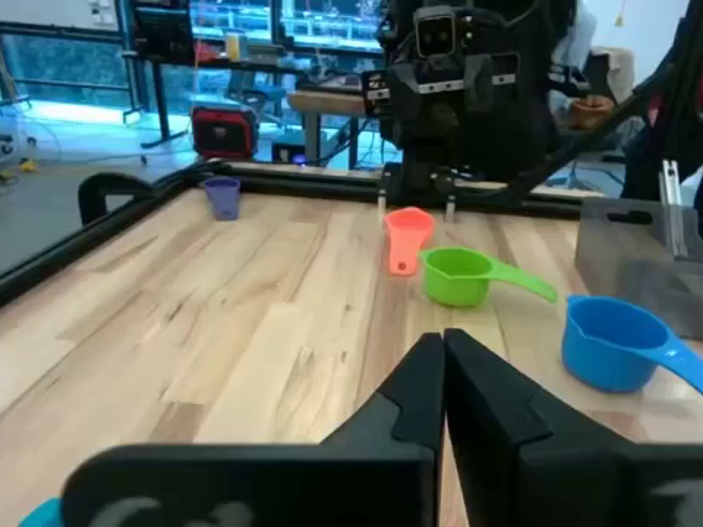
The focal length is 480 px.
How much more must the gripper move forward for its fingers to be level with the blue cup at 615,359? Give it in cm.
21.8 centimeters
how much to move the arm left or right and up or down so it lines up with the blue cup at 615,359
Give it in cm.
right 15.5 centimeters, then down 13.1 centimeters
